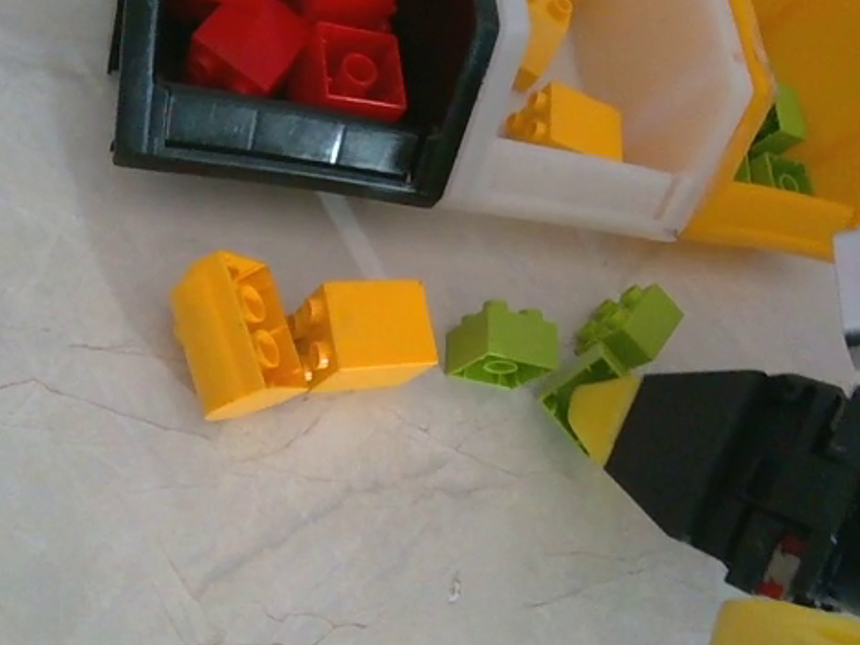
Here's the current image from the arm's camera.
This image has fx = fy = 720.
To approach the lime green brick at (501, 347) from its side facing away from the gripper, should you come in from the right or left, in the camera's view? Right
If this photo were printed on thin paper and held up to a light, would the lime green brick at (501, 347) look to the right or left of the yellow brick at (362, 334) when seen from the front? Right
